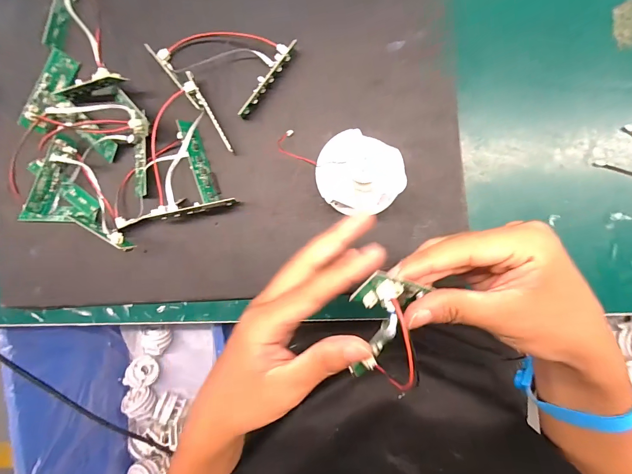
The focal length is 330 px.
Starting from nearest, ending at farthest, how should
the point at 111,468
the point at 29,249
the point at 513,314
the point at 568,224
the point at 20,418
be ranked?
the point at 513,314 → the point at 568,224 → the point at 29,249 → the point at 20,418 → the point at 111,468

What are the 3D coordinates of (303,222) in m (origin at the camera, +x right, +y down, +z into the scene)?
(-0.012, -0.014, 0.323)

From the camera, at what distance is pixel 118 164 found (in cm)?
33.4

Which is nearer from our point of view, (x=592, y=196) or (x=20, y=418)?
(x=592, y=196)

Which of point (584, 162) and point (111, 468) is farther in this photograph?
point (111, 468)

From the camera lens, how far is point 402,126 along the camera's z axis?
1.001 ft

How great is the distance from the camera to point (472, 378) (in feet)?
1.085

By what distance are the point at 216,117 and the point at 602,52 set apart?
360mm

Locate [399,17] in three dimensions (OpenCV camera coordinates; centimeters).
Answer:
(7.6, -20.0, 30.0)

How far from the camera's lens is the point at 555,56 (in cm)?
29.8

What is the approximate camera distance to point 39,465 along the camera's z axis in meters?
0.609

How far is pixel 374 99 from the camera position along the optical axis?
308 millimetres

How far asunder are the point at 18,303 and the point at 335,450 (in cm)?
36.3

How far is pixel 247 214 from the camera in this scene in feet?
1.069

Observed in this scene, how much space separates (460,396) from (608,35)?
0.359 meters

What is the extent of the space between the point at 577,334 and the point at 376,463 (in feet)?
0.545

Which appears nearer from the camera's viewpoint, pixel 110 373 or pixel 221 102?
pixel 221 102

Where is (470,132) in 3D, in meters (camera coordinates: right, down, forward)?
(0.146, -0.099, 0.312)

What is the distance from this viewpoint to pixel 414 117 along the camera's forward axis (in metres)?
0.303

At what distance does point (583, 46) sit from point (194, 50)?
0.363 m

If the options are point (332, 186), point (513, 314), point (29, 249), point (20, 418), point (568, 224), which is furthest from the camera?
point (20, 418)

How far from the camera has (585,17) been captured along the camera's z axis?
0.977 ft

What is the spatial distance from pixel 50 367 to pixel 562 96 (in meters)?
0.902
